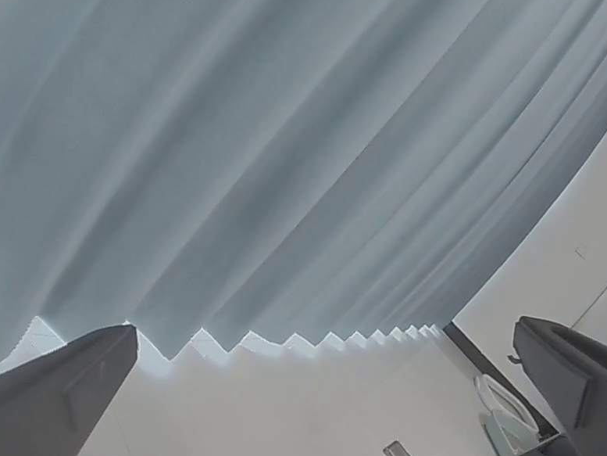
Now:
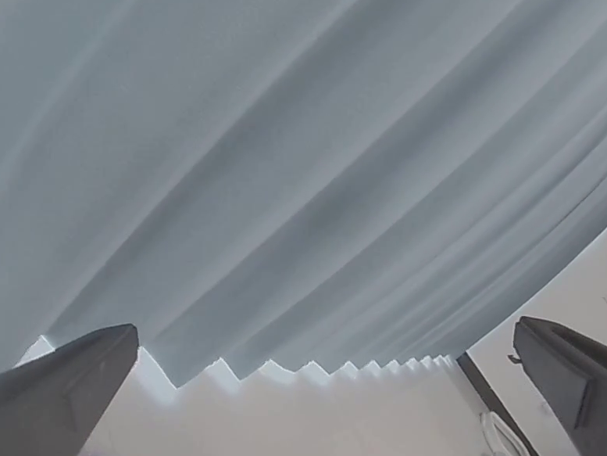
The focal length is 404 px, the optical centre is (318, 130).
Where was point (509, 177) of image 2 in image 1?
[447, 132]
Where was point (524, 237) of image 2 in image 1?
[480, 194]
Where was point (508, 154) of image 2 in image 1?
[441, 110]
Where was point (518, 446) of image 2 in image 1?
[515, 404]
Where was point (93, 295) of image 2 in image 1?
[82, 275]
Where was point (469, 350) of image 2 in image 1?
[454, 319]
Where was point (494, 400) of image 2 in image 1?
[485, 363]
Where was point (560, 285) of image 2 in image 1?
[533, 242]
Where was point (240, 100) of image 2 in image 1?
[186, 71]
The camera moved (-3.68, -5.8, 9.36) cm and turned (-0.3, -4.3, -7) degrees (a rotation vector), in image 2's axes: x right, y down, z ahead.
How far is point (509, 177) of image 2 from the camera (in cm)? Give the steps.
Same point in image 1: (447, 132)
Lens distortion: too large to triangulate
Depth: about 81.3 cm
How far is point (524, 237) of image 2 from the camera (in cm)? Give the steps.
Same point in image 1: (480, 194)
Lens distortion: too large to triangulate
Depth: about 118.4 cm
